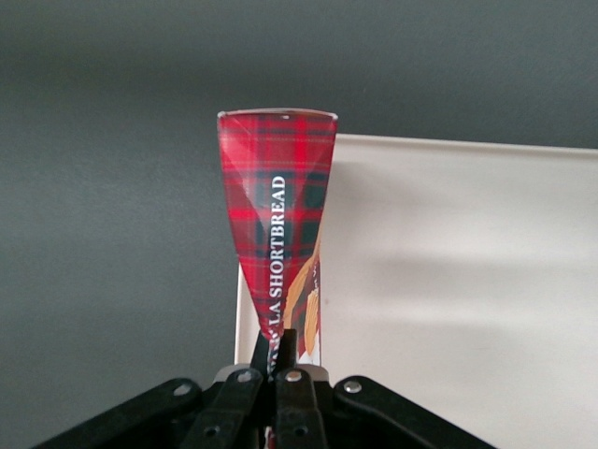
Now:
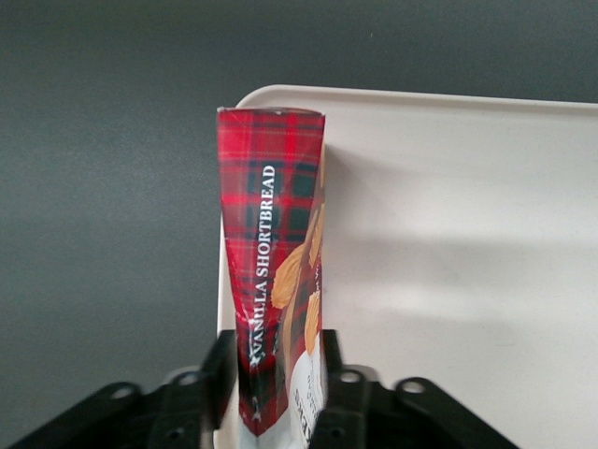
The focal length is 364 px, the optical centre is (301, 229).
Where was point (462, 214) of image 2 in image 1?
[444, 238]
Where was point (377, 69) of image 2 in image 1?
[371, 118]
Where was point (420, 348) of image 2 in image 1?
[410, 353]
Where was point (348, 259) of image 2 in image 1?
[347, 277]
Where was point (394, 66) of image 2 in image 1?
[385, 115]
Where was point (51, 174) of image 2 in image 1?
[96, 204]
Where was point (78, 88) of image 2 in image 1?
[121, 133]
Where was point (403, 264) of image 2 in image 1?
[394, 280]
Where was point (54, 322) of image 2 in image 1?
[94, 331]
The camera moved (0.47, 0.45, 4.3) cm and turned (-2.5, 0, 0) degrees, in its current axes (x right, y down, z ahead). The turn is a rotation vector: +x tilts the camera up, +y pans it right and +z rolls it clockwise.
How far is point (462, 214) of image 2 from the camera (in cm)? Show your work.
In image 1: (444, 238)
Lens distortion: small
With the camera's turn undone = (444, 238) rotated by (2.5, 0, 0) degrees = (444, 222)
Disparity in x = 444 − 462 = -18 px
Pixels from centre = 444 − 301 = 143 px
Depth = (focal length × move right − pixels from centre × move ahead) ÷ disparity = (364 × 0.47 − 143 × 4.3) ÷ (-18) = (171.08 − 614.9) ÷ (-18) = -443.82 ÷ (-18) = 24.7 cm
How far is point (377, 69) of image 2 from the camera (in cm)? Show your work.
In image 1: (371, 118)
Lens distortion: small
With the camera's turn undone = (371, 118) rotated by (2.5, 0, 0) degrees = (372, 100)
Disparity in y = 100 − 69 = 31 px
Pixels from centre = 100 − 229 = -129 px
Depth = (focal length × move down − pixels from centre × move ahead) ÷ disparity = (364 × 0.45 − (-129) × 4.3) ÷ 31 = (163.8 − (-554.7)) ÷ 31 = 718.5 ÷ 31 = 23.2 cm
